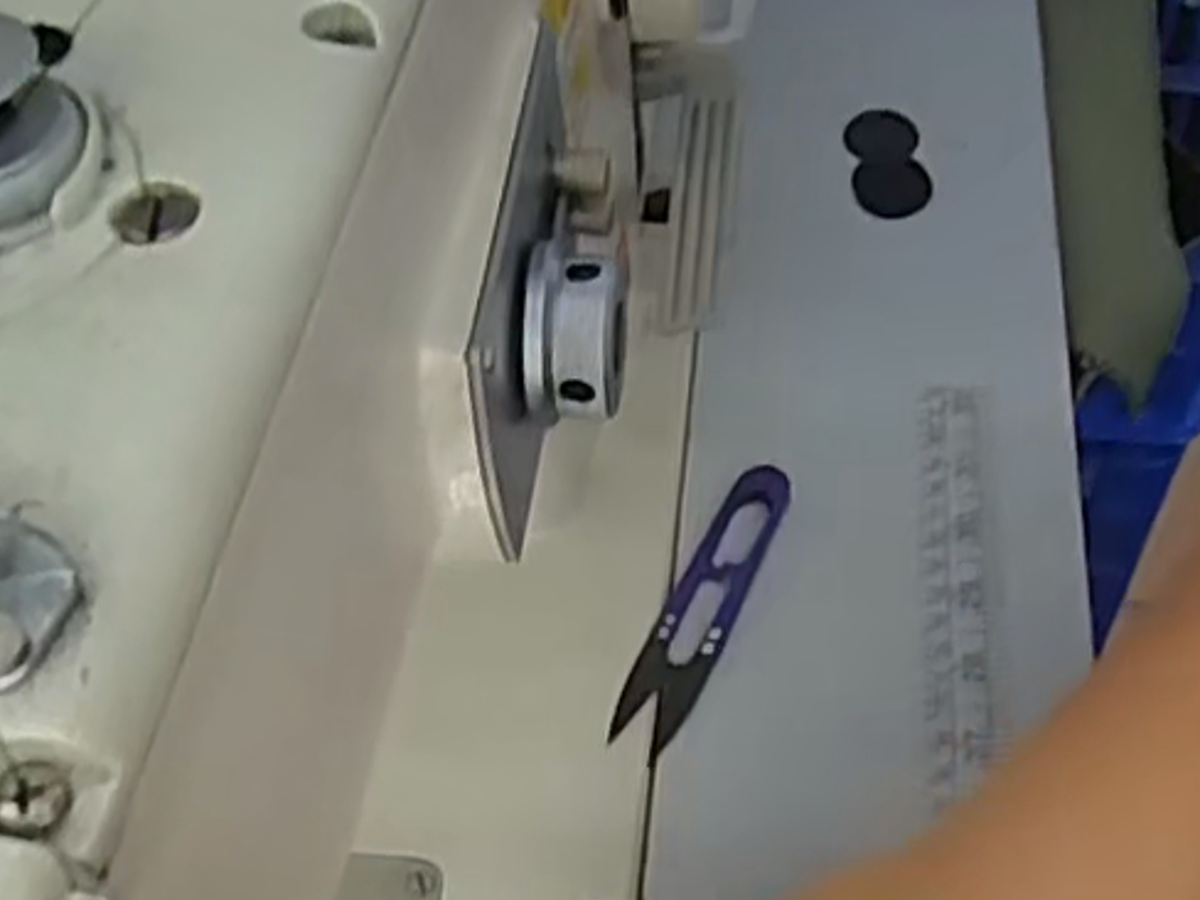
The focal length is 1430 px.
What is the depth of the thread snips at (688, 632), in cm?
42.7
